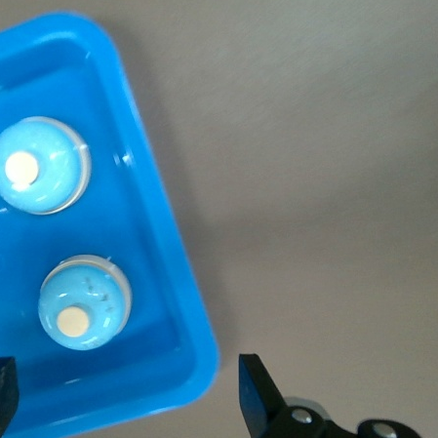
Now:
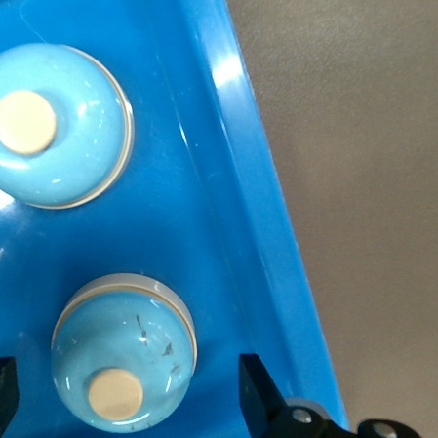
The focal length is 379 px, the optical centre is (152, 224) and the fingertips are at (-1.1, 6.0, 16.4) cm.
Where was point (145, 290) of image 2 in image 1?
[95, 264]
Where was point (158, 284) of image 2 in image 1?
[105, 261]
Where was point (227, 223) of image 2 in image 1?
[144, 224]
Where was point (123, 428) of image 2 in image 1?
[80, 346]
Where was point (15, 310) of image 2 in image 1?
[18, 278]
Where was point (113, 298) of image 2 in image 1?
[74, 268]
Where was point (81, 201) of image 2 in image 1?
[57, 209]
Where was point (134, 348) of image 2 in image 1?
[84, 296]
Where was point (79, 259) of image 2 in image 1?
[58, 246]
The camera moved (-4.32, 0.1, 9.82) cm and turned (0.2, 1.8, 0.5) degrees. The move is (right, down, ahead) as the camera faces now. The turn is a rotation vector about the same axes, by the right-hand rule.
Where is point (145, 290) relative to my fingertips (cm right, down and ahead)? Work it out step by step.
Same point in image 1: (95, 264)
Lens distortion: small
Without the rotation = (95, 264) rotated by (-0.2, -1.8, -0.5) degrees = (83, 266)
Shift in x = 83 − 145 = -62 px
Pixels from centre = 83 − 152 = -69 px
Depth = (focal length × move right − pixels from centre × move ahead) / shift = (379 × (-4.32) − (-69) × 9.82) / (-62) = (-1637.28 − (-677.58)) / (-62) = -959.7 / (-62) = 15.5 cm
Right of the camera = (x − centre x) × depth / focal length = (145 − 152) × 15.5 / 379 = -0.3 cm
Down from the camera = (y − centre y) × depth / focal length = (290 − 224) × 15.5 / 379 = 2.7 cm
Offset = (right, down, depth) − fingertips = (-0.3, 2.7, 15.5) − (-1.1, 6.0, 16.4) = (0.8, -3.3, -0.9) cm
Would closing now pinch that exact spot? no
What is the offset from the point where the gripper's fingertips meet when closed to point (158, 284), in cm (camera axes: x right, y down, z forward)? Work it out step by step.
Same point in image 1: (105, 261)
Lens distortion: small
Without the rotation = (105, 261) rotated by (-0.2, -1.8, -0.5) degrees = (93, 263)
Shift in x = 93 − 158 = -65 px
Pixels from centre = 93 − 152 = -59 px
Depth = (focal length × move right − pixels from centre × move ahead) / shift = (379 × (-4.32) − (-59) × 9.82) / (-65) = (-1637.28 − (-579.38)) / (-65) = -1057.9 / (-65) = 16.3 cm
Right of the camera = (x − centre x) × depth / focal length = (158 − 152) × 16.3 / 379 = 0.3 cm
Down from the camera = (y − centre y) × depth / focal length = (284 − 224) × 16.3 / 379 = 2.6 cm
Offset = (right, down, depth) − fingertips = (0.3, 2.6, 16.3) − (-1.1, 6.0, 16.4) = (1.4, -3.4, -0.1) cm
Would closing now pinch that exact spot? no
